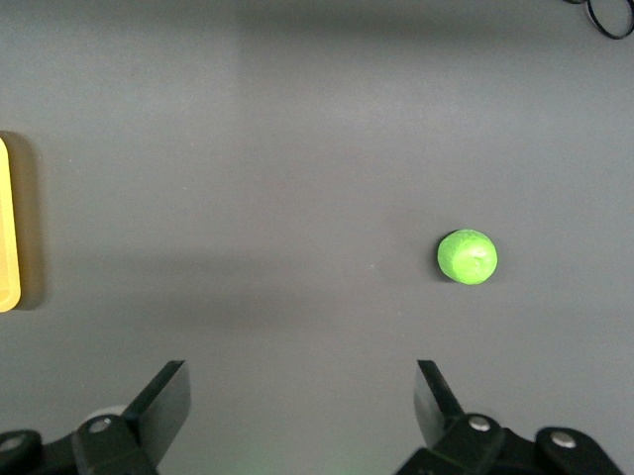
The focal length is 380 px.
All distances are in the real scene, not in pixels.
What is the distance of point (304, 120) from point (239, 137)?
0.306 ft

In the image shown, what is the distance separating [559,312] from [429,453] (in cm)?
60.7

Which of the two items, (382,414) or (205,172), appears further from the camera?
(382,414)

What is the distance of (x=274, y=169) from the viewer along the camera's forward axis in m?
0.54

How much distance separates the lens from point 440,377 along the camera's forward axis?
130 mm

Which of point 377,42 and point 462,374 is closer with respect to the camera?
point 377,42

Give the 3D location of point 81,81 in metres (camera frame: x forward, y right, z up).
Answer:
(0.513, -0.322, 0.213)

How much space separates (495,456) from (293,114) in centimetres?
49.2

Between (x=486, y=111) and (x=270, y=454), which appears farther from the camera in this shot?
(x=270, y=454)

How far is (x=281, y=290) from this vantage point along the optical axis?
0.57 meters

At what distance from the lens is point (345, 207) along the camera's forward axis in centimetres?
54.9

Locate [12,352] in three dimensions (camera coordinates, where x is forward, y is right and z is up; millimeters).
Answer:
(589, -476, -177)

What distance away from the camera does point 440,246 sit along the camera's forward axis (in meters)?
0.54

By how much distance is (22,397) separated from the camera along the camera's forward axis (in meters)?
0.60

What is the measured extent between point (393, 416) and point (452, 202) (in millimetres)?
353

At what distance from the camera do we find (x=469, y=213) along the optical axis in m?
0.55

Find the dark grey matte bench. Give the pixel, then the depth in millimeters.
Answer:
[297,148], 533 millimeters

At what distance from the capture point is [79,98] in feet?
1.70

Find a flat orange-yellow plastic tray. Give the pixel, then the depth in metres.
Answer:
[8,237], 0.537 metres
